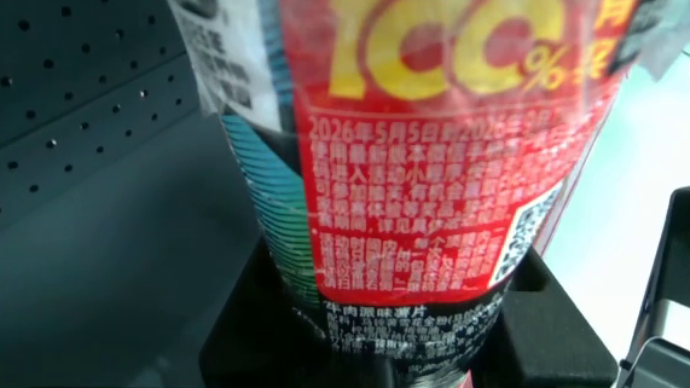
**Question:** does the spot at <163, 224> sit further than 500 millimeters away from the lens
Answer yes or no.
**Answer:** no

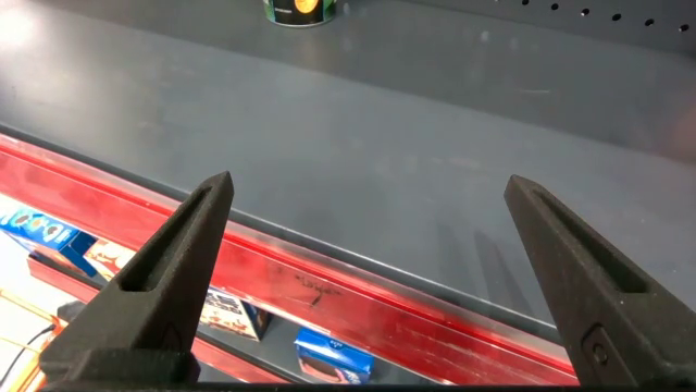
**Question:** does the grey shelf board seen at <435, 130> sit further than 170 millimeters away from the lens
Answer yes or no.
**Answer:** yes

